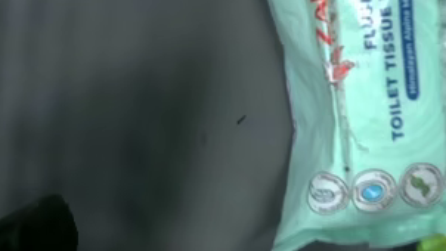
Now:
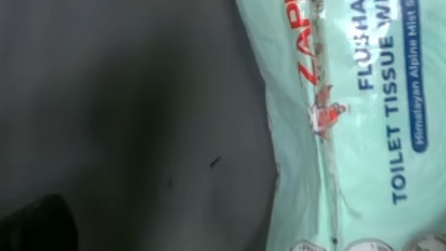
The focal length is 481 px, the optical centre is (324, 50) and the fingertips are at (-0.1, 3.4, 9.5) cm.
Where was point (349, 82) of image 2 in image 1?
[357, 43]
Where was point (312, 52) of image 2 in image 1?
[327, 19]
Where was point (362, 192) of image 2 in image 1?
[368, 131]
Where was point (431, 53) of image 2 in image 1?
[421, 21]
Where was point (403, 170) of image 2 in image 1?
[400, 113]
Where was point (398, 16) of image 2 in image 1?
out of view
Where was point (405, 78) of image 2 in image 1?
[401, 41]
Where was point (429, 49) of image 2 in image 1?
[419, 18]
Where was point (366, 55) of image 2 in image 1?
[370, 21]
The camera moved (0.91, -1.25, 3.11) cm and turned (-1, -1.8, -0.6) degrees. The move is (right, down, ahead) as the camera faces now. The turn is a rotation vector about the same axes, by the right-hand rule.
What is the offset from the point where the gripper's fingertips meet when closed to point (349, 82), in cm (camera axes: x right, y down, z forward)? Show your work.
In image 1: (357, 43)
Lens distortion: small
Without the rotation = (357, 43) rotated by (1, 1.8, 0.6) degrees = (372, 35)
Parallax in y = 35 - 82 = -47 px
Pixels from centre = 35 - 50 = -15 px
Depth = (focal length * move down - pixels from centre * move ahead) / parallax = (481 * (-1.25) - (-15) * 3.11) / (-47) = (-601.25 - (-46.65)) / (-47) = -554.6 / (-47) = 11.8 cm
Right of the camera = (x - centre x) * depth / focal length = (349 - 324) * 11.8 / 481 = 0.6 cm
Down from the camera = (y - centre y) * depth / focal length = (82 - 50) * 11.8 / 481 = 0.8 cm
From the fingertips = (right, down, depth) - fingertips = (0.6, 0.8, 11.8) - (-0.1, 3.4, 9.5) = (0.7, -2.6, 2.3) cm
Between the fingers? no
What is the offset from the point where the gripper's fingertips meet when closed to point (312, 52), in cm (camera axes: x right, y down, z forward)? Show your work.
In image 1: (327, 19)
Lens distortion: small
Without the rotation = (327, 19) rotated by (1, 1.8, 0.6) degrees = (343, 11)
Parallax in y = 11 - 52 = -41 px
Pixels from centre = 11 - 50 = -39 px
Depth = (focal length * move down - pixels from centre * move ahead) / parallax = (481 * (-1.25) - (-39) * 3.11) / (-41) = (-601.25 - (-121.29)) / (-41) = -479.96 / (-41) = 11.7 cm
Right of the camera = (x - centre x) * depth / focal length = (312 - 324) * 11.7 / 481 = -0.3 cm
Down from the camera = (y - centre y) * depth / focal length = (52 - 50) * 11.7 / 481 = 0.0 cm
From the fingertips = (right, down, depth) - fingertips = (-0.3, 0.0, 11.7) - (-0.1, 3.4, 9.5) = (-0.2, -3.4, 2.2) cm
Between the fingers? no
